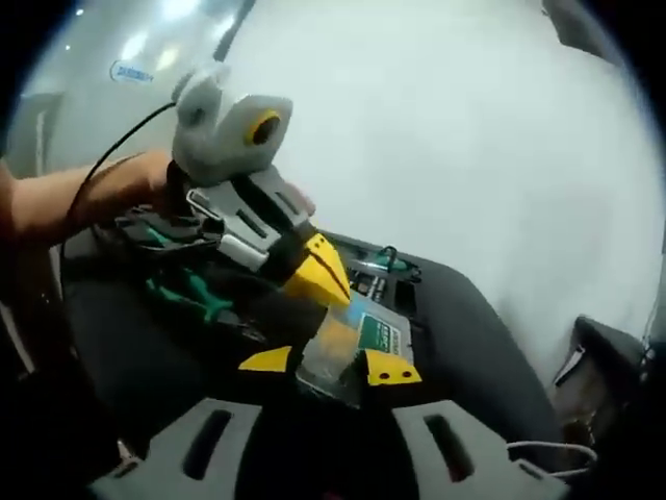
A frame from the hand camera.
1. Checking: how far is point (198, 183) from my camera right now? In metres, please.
0.120
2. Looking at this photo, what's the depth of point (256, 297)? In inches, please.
7.6
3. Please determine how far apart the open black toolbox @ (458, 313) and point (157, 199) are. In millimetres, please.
384
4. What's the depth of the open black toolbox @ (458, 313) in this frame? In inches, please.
10.6
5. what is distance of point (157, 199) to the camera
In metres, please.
0.148
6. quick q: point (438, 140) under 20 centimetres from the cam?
no
